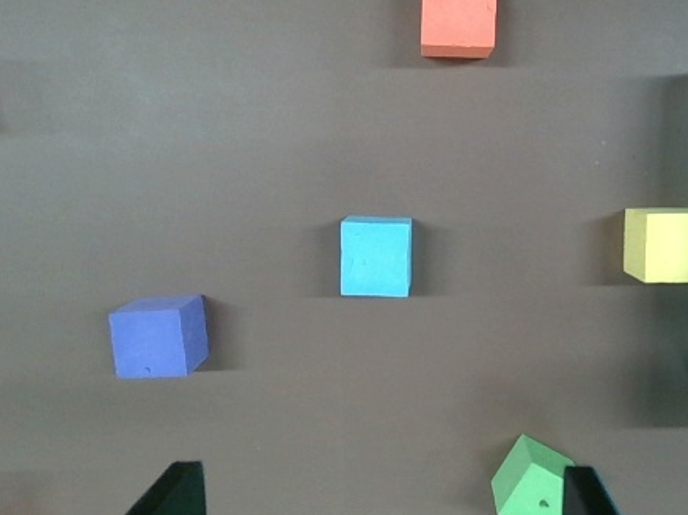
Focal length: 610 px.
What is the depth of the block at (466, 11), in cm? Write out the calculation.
True size ≈ 5.9 cm
Opposite edges: (421, 11), (495, 11)
Apparent size = 495 - 421 = 74 px
Depth = focal length · true size / apparent size = 610 · 5.9 / 74 = 48.6 cm
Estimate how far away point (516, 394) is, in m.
0.59
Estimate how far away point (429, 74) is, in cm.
54.6
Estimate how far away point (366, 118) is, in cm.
55.1
